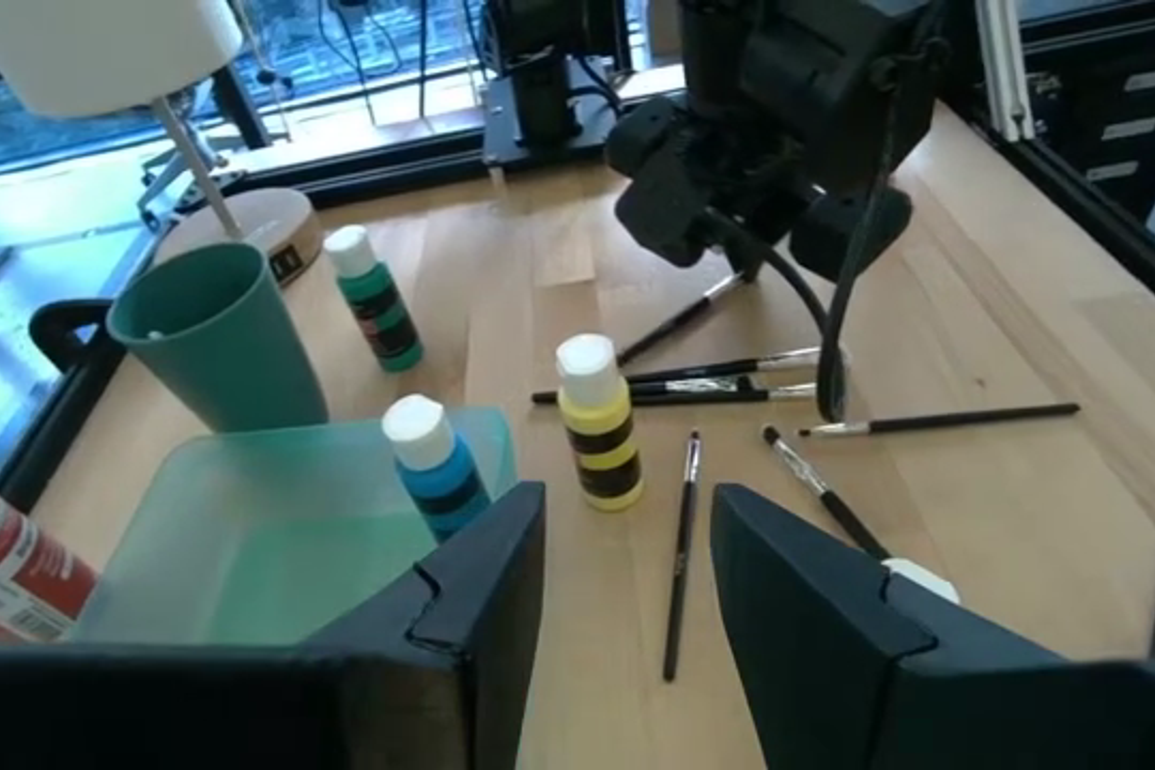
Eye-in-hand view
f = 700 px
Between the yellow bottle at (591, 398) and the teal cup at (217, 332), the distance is 19.1 cm.
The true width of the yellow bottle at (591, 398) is 3.1 cm.
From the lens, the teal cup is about 34.4 cm away.
